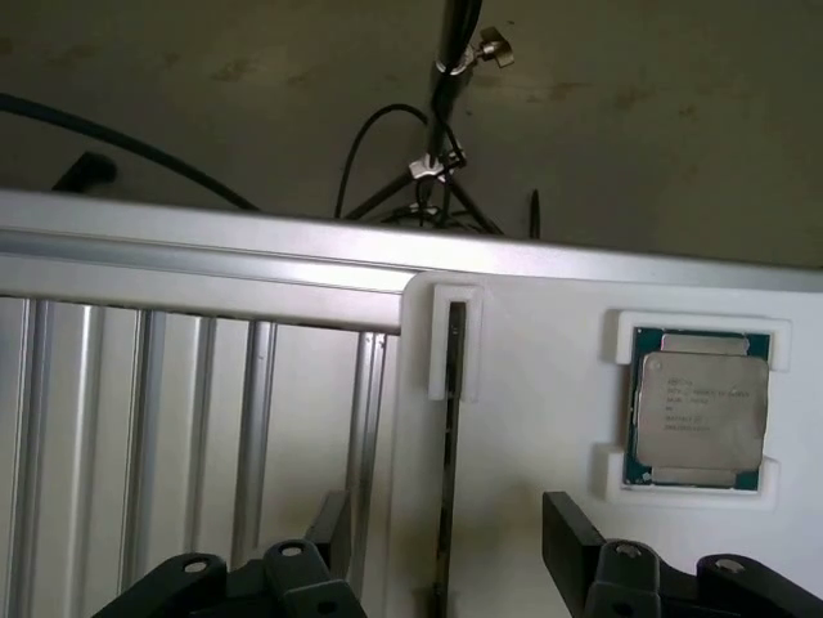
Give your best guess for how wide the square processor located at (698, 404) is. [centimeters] It's about 4.4 cm across.
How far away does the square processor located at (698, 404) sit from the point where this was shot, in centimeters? It's about 16.3 cm away.
